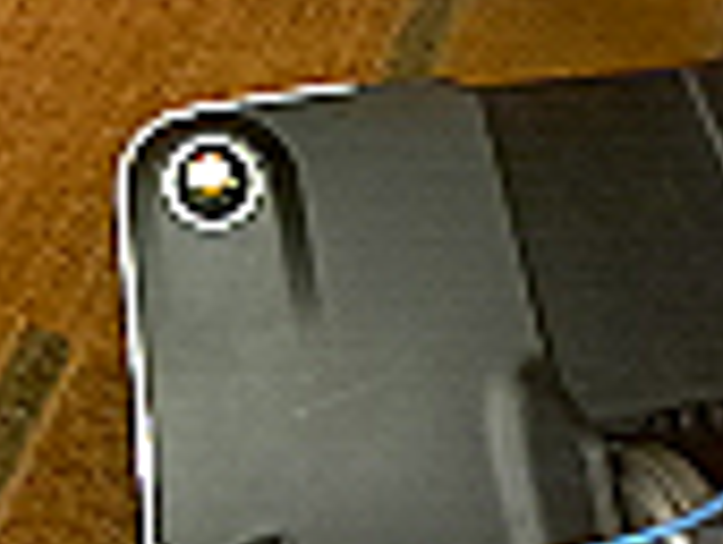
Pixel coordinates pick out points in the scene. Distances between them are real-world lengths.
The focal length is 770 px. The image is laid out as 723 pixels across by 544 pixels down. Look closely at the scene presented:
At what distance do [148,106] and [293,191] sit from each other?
0.347 m

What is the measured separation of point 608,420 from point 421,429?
0.124 metres

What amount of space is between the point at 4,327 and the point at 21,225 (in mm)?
92

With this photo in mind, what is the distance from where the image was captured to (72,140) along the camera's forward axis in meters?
0.726

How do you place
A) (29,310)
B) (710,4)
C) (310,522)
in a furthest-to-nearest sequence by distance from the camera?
1. (710,4)
2. (29,310)
3. (310,522)

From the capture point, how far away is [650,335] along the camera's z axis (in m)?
0.480

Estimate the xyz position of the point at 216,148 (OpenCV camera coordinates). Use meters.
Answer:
(-0.084, -0.072, 0.452)

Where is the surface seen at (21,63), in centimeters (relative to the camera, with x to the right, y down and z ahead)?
(-31.8, -19.6, 73.3)

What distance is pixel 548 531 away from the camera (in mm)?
415

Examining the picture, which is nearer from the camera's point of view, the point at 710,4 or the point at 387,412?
the point at 387,412

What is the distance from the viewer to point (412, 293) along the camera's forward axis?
0.444 metres

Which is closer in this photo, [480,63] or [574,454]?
[574,454]

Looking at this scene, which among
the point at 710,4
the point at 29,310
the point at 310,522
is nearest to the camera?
the point at 310,522

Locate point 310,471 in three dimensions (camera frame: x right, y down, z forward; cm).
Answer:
(-2.7, 10.7, 42.0)

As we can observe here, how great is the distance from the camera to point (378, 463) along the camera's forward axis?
0.422 m

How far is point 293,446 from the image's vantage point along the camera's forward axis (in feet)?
1.385

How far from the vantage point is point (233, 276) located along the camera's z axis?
0.439 meters

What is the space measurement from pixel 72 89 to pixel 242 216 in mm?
380

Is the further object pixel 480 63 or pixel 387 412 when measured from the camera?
pixel 480 63

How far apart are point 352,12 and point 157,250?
43.6 cm

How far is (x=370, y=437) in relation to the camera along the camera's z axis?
42.5cm

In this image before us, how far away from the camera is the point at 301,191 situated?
45.3 cm

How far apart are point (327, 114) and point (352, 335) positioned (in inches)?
5.33
